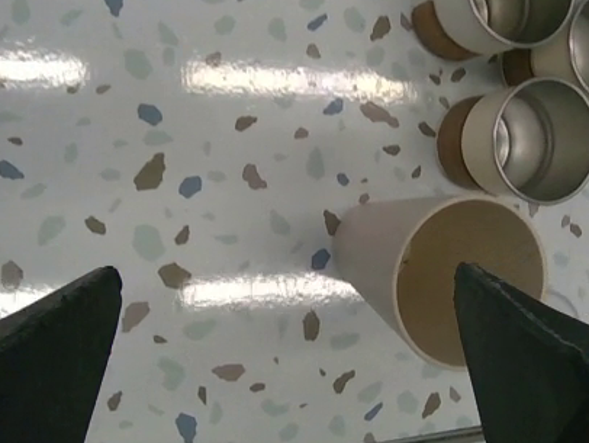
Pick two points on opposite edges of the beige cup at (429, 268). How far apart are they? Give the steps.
Physical size ≈ 8.1 cm
Edge pixels: (380, 315), (499, 204)
Size in pixels = √((499 - 380)² + (315 - 204)²) = 163 px
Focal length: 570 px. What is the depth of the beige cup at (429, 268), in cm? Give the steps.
Distance = focal length · physical size / size in pixels = 570 · 8.1 / 163 = 28.3 cm
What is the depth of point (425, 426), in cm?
41.4
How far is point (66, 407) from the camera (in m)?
0.113
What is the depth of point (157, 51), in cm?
35.0
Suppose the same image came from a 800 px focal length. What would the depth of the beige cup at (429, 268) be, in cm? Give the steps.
Distance = focal length · physical size / size in pixels = 800 · 8.1 / 163 = 39.8 cm
